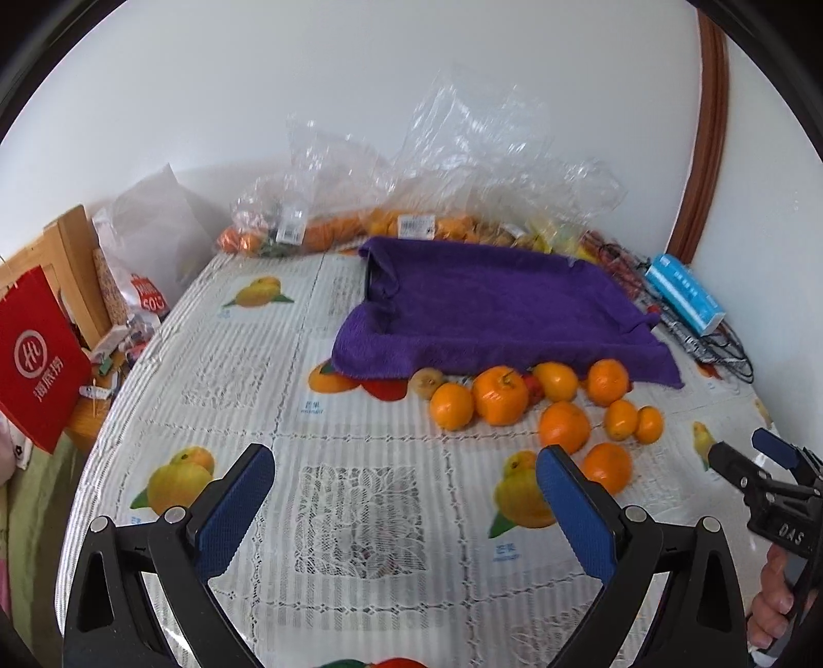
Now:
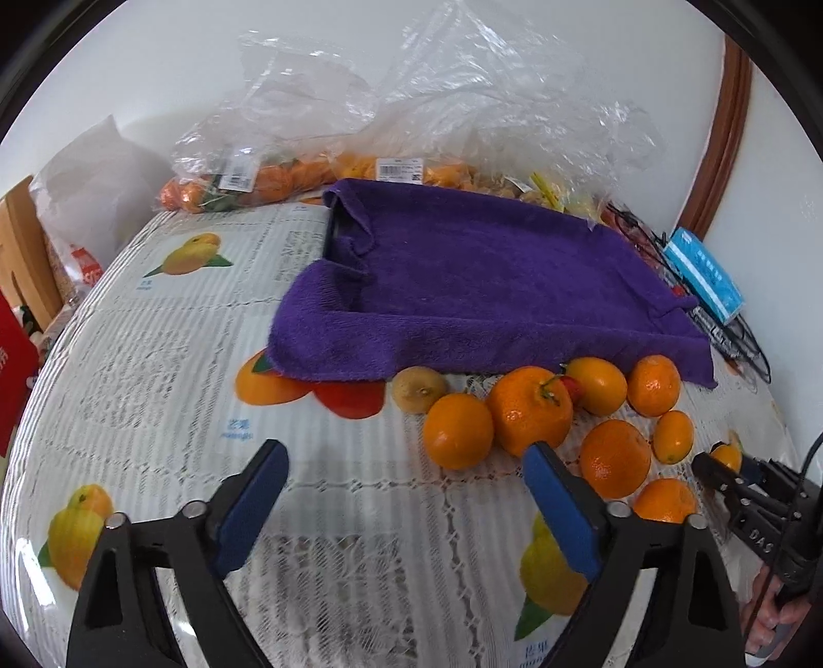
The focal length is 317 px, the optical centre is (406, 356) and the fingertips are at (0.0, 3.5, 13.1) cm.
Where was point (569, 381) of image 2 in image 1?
[531, 377]
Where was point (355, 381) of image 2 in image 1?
[389, 378]
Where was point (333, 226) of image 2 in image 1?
[369, 276]
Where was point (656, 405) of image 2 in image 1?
[606, 394]
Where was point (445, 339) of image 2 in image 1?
[445, 350]
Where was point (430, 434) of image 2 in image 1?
[433, 408]
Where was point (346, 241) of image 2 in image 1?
[379, 288]
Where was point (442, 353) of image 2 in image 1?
[444, 359]
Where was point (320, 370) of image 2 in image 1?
[367, 371]
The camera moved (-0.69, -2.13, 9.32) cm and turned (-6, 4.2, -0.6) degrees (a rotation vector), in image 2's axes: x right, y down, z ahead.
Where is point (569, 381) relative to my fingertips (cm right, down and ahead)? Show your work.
Same point in image 1: (531, 377)
Lens distortion: too large to triangulate
Estimated depth ≈ 15.8 cm
Right of the camera ≈ 9.0 cm
Down from the camera ≈ 1.3 cm
From the fingertips = (right, down, depth) - fingertips = (9.0, 1.3, 15.8) - (0.0, 3.5, 13.1) = (9.0, -2.2, 2.7) cm
Would closing now pinch that exact spot? no
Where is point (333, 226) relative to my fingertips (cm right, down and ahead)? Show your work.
Same point in image 1: (369, 276)
Lens distortion: too large to triangulate
Estimated depth ≈ 22.3 cm
Right of the camera ≈ -5.6 cm
Down from the camera ≈ -10.0 cm
From the fingertips = (right, down, depth) - fingertips = (-5.6, -10.0, 22.3) - (0.0, 3.5, 13.1) = (-5.6, -13.5, 9.2) cm
Would closing now pinch that exact spot? no
